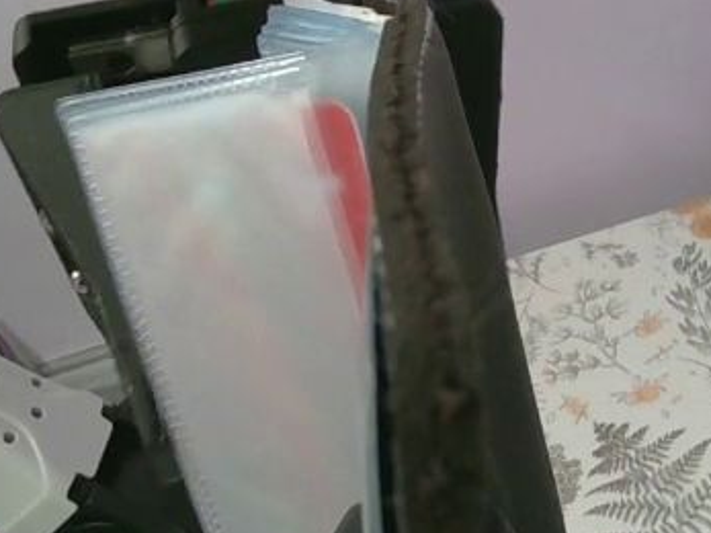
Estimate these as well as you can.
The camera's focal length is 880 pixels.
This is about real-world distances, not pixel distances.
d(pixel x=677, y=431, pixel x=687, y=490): 4.1 cm
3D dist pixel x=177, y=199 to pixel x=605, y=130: 57.8 cm
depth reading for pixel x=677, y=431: 49.7 cm
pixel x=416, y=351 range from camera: 7.1 cm
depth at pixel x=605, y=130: 65.7 cm
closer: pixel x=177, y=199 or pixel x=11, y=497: pixel x=177, y=199
